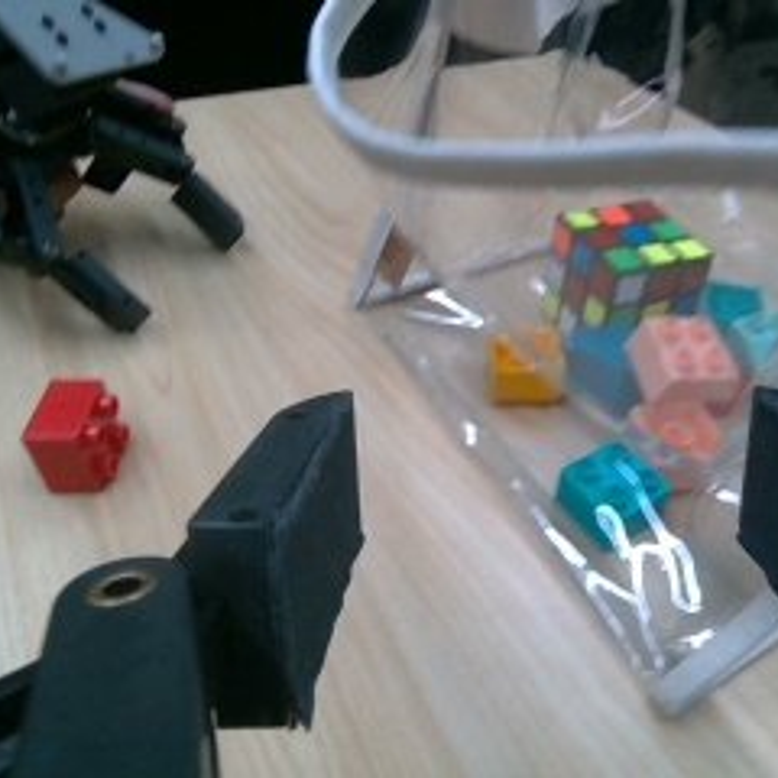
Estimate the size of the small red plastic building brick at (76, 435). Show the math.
Physical span ≈ 4.2 cm
Edge pixels: (76, 380), (76, 491)
Apparent span = 491 − 380 = 111 px
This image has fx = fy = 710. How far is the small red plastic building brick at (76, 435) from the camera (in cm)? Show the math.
Distance from the camera = focal length × physical span ÷ apparent span = 710 × 4.2 ÷ 111 = 26.9 cm
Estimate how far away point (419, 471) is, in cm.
29.2
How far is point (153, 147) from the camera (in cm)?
35.9
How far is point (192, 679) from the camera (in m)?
0.054
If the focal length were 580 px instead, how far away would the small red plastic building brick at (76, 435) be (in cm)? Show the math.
Distance from the camera = focal length × physical span ÷ apparent span = 580 × 4.2 ÷ 111 = 21.9 cm
